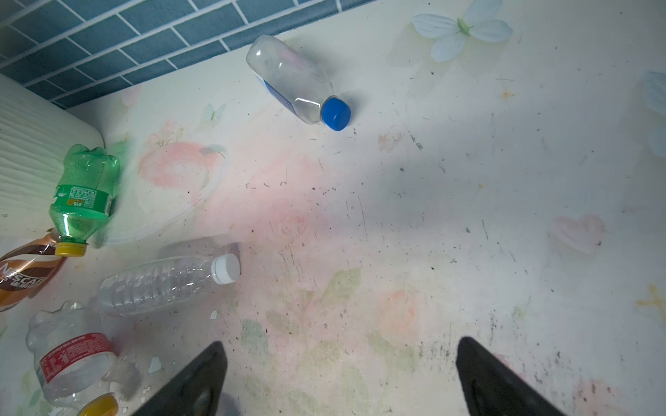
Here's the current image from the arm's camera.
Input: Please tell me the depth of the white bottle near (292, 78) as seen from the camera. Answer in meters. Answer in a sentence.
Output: The camera is 0.278 m from the white bottle near (292, 78).
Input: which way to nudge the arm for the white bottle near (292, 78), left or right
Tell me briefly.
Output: Left, I think.
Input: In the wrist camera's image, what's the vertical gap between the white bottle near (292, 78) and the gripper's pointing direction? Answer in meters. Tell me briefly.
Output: 0.100 m up in the tool frame.
